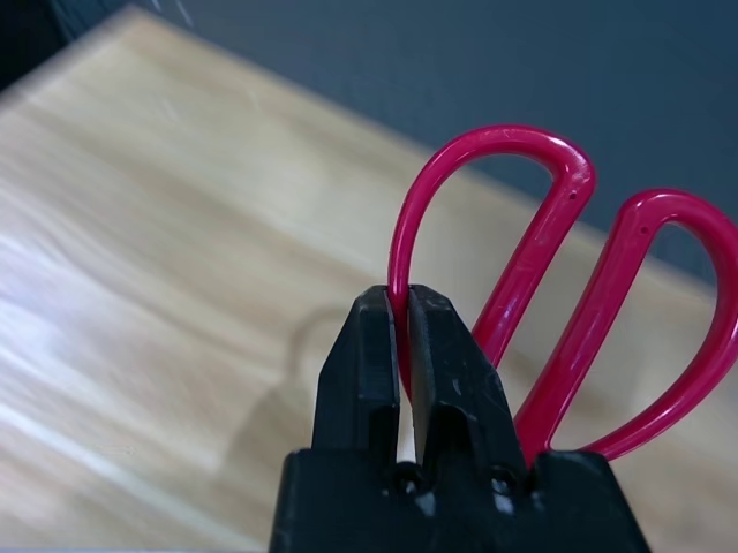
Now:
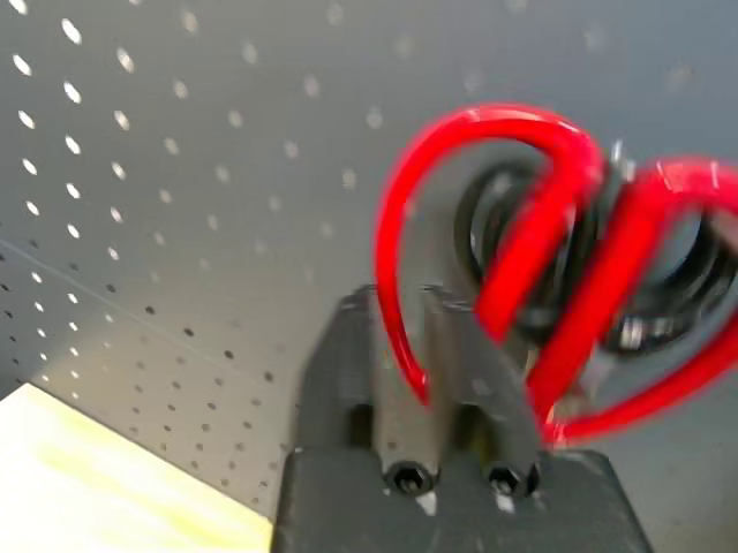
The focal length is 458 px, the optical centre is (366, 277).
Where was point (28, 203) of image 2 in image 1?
out of view
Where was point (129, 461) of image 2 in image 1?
[247, 74]
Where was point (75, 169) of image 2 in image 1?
out of view
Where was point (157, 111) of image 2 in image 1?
out of view
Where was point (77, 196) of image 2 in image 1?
out of view
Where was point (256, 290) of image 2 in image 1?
out of view
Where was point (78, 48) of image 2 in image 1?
out of view
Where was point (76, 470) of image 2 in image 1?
[198, 80]
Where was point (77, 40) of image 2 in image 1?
out of view
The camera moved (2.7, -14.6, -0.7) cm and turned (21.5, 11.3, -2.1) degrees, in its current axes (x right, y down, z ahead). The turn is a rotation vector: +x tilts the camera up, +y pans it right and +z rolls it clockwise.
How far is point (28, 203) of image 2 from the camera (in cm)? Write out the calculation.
Same point in image 1: out of view, so can't triangulate
Depth by eye: about 21.2 cm
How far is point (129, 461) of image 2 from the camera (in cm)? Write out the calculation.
Same point in image 1: (247, 74)
Lens distortion: small
Without the rotation = (247, 74) rotated by (-21.5, -11.3, 2.1) degrees = (164, 246)
Disparity in y = 246 - 461 = -215 px
Pixels from centre = 246 - 277 = -31 px
Depth = (focal length * move down - pixels from centre * move ahead) / disparity = (458 * (-14.6) - (-31) * (-0.7)) / (-215) = (-6686.8 - 21.7) / (-215) = -6708.5 / (-215) = 31.2 cm
